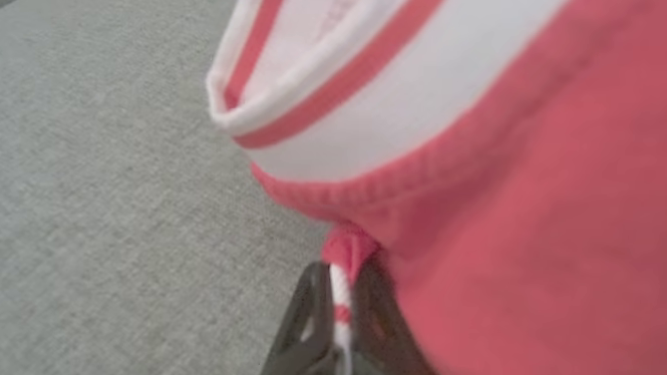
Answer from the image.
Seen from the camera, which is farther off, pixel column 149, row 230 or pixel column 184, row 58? Pixel column 184, row 58
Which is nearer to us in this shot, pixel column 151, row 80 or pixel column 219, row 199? Pixel column 219, row 199
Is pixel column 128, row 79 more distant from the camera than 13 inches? No
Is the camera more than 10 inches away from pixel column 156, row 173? No
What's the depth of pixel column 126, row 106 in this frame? About 6.6 inches
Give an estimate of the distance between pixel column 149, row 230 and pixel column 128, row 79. About 2.9 inches
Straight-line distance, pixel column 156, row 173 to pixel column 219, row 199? About 0.9 inches
